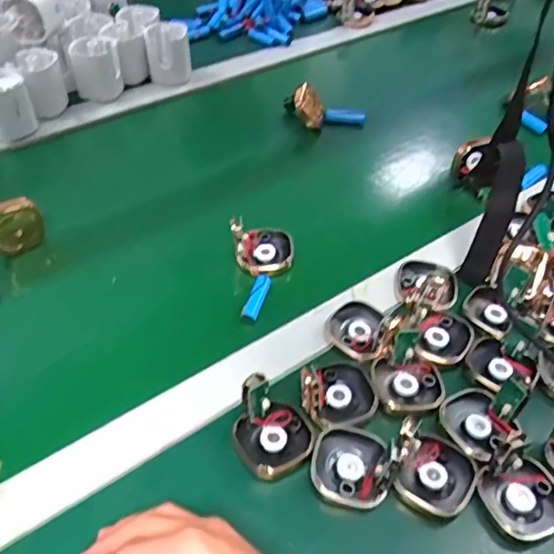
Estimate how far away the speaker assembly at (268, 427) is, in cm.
40.4
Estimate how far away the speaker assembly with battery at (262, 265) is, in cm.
52.5
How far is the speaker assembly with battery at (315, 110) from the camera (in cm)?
72.2
